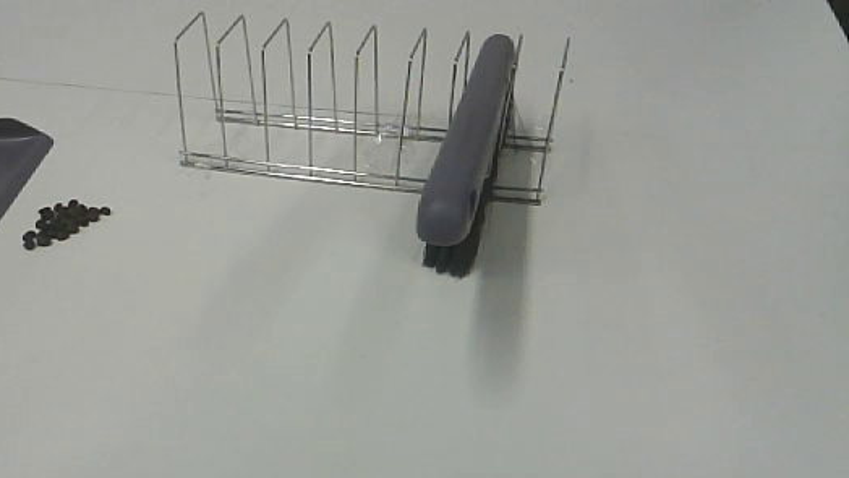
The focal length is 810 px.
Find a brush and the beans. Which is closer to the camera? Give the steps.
Brush: at (469, 154), depth ≈ 47.7 cm
Beans: at (65, 224), depth ≈ 61.3 cm
Depths: 47.7 < 61.3
Closer to the camera: brush
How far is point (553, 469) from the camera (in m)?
0.452
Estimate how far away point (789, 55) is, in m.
0.805
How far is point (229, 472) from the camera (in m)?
0.450
